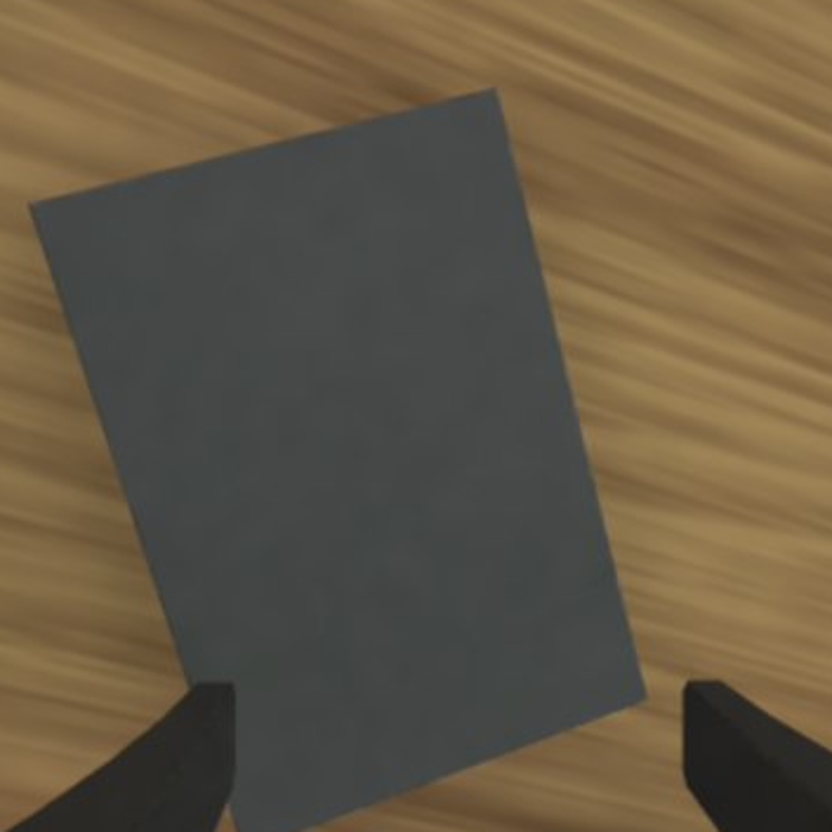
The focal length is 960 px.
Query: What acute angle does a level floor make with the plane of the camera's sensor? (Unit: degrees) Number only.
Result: 14
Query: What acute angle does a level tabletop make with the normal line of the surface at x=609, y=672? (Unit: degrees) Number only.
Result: 90
